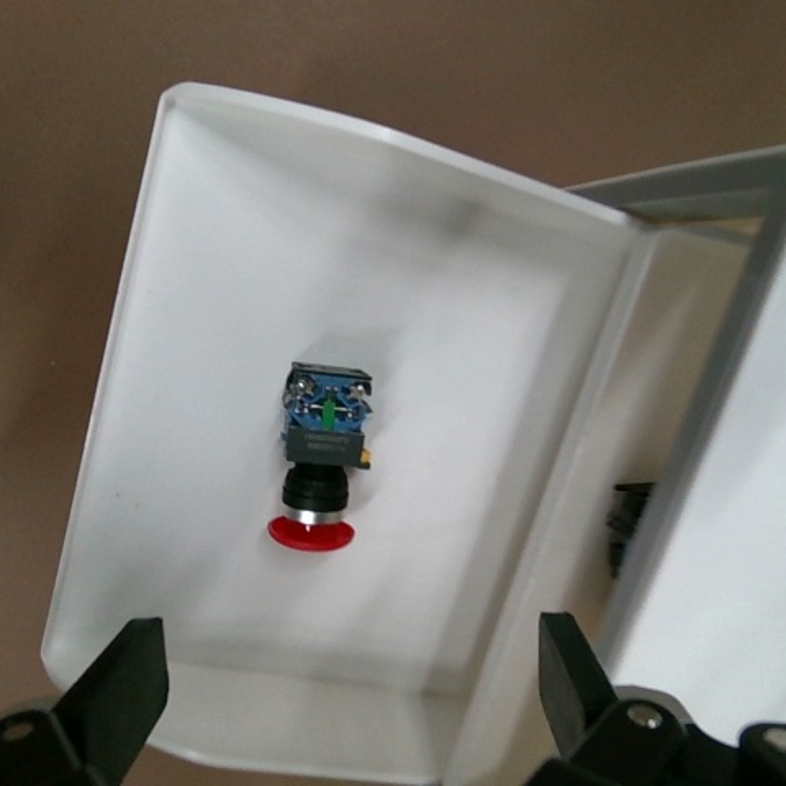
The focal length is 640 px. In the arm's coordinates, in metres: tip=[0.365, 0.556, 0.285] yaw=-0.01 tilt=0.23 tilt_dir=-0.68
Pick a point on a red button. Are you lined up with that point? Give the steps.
Red button: pixel (323, 459)
Where the gripper would land: (318, 466)
Error right in the image ≈ 0.003 m
Error up in the image ≈ 0.004 m
Image right, in the arm's axes = (cos(yaw), sin(yaw)) = (cos(-0.01), sin(-0.01)) = (1.000, -0.010)
Image up, in the arm's axes = (-sin(yaw), cos(yaw)) = (0.010, 1.000)
Move = error right × image right + error up × image up = 0.003 × (1.000, -0.010) + 0.004 × (0.010, 1.000) = (0.003, 0.004) m
Goal = tip + move = (0.365, 0.556) + (0.003, 0.004) = (0.368, 0.560) m
Length of the move = √(0.003² + 0.004²) = 0.005 m
Lined up (within 0.02 m)? 0.005 < 0.02, so yes
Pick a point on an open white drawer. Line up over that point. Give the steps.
Open white drawer: pixel (180, 344)
Where the gripper would land: (318, 466)
Error right in the image ≈ -0.054 m
Error up in the image ≈ 0.053 m
Image right, in the arm's axes = (cos(yaw), sin(yaw)) = (cos(-0.01), sin(-0.01)) = (1.000, -0.010)
Image up, in the arm's axes = (-sin(yaw), cos(yaw)) = (0.010, 1.000)
Move = error right × image right + error up × image up = -0.054 × (1.000, -0.010) + 0.053 × (0.010, 1.000) = (-0.053, 0.054) m
Goal = tip + move = (0.365, 0.556) + (-0.053, 0.054) = (0.312, 0.610) m
Length of the move = √((-0.053)² + 0.054²) = 0.076 m
Already lined up (within 0.02 m)? 0.076 ≥ 0.02, so no
